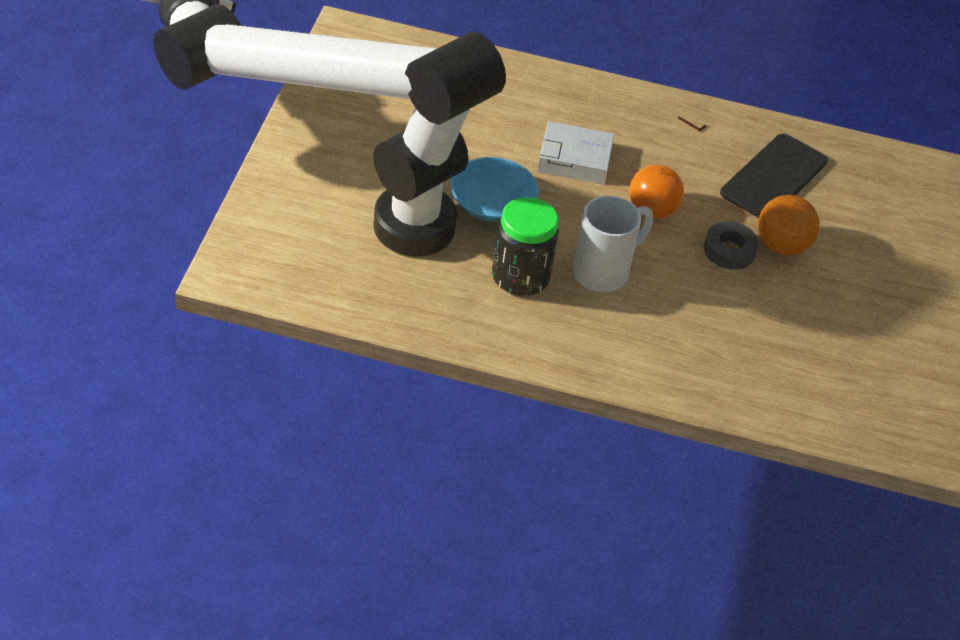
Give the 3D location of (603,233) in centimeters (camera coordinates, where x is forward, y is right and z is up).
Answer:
(205.9, 14.4, 10.1)

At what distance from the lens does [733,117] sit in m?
2.370

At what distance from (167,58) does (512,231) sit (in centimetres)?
46.0

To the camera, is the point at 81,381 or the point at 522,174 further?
the point at 81,381

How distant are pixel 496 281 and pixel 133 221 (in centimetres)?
128.2

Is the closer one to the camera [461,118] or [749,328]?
[461,118]

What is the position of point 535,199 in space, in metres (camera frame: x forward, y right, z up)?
(2.074, 0.065, 0.141)

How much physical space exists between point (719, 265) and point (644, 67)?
5.046ft

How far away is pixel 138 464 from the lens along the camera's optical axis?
284.4cm

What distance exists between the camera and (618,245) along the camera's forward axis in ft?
6.794

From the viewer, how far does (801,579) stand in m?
2.817

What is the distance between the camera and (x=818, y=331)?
2.119 m

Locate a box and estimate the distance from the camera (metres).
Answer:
(575, 152), 2.253 metres

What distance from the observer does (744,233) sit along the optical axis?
2.193 m

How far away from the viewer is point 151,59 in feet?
11.529

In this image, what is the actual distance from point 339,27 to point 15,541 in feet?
3.139

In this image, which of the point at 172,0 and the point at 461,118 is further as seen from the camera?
the point at 172,0

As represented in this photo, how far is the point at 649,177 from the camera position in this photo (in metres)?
2.185
